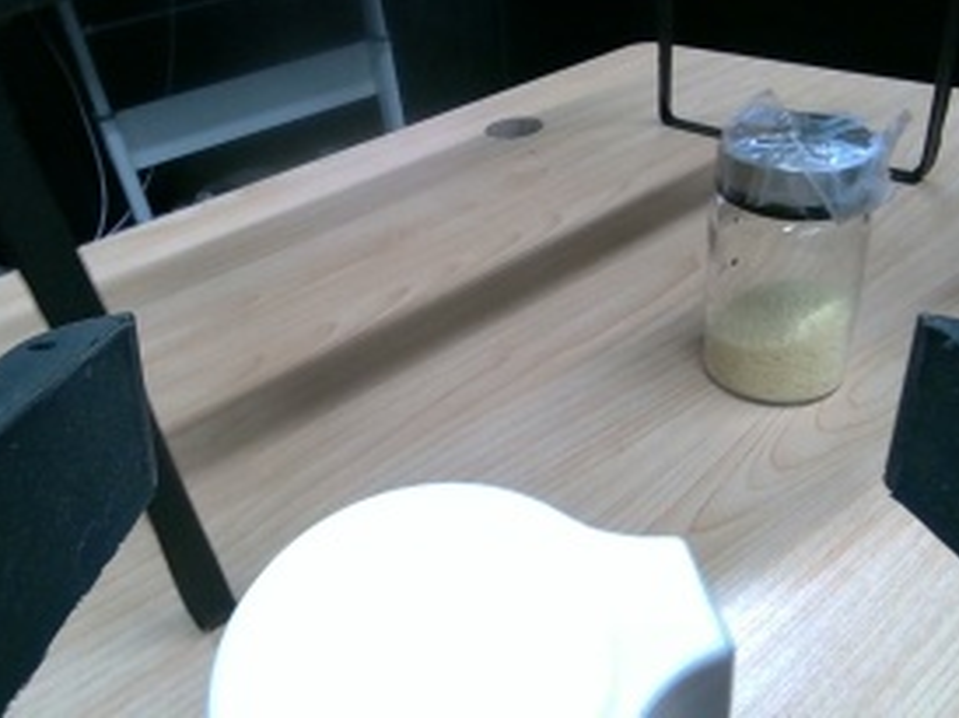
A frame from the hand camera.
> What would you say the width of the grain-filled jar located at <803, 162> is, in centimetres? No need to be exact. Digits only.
6
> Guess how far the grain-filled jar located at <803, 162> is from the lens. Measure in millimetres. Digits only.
259
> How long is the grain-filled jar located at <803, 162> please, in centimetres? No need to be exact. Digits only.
11
